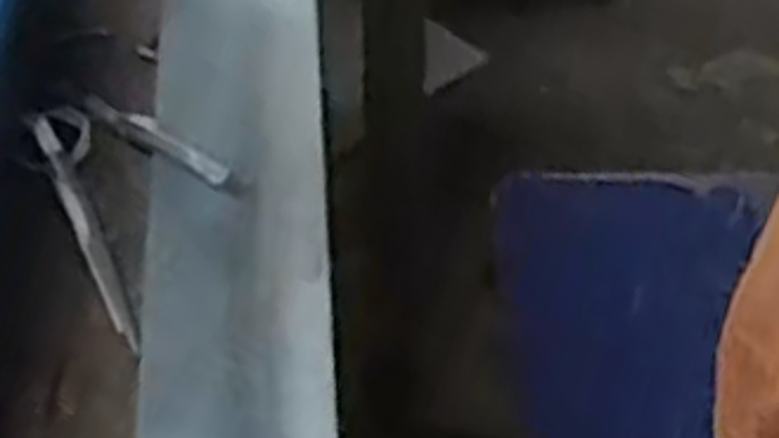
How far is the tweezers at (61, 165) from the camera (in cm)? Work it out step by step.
Opposite edges: (35, 111), (138, 356)
Real span parallel to the image plane: about 7.9 cm
Apparent span = sqrt((138 - 35)^2 + (356 - 111)^2) = 266 px
Focal length: about 1380 px
Distance from the camera = focal length * real span / apparent span = 1380 * 7.9 / 266 = 41.0 cm
